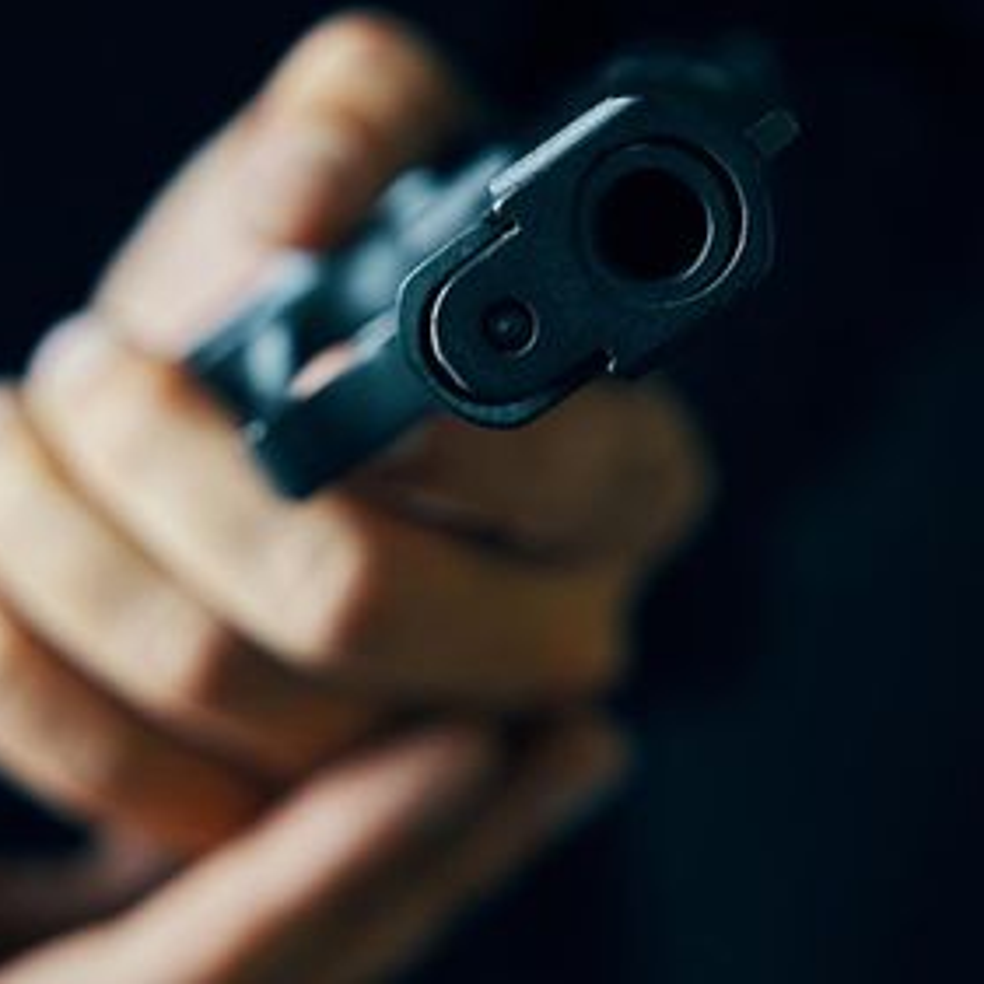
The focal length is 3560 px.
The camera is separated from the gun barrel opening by 33.4 cm.
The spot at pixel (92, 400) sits 45.0 cm from the camera.
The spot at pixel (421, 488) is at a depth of 44.5 cm.
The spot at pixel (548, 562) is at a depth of 47.4 cm.
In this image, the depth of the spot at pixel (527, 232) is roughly 33.1 cm.
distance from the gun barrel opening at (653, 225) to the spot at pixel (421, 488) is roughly 11.5 cm
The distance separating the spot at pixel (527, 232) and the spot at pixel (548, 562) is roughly 14.9 cm.
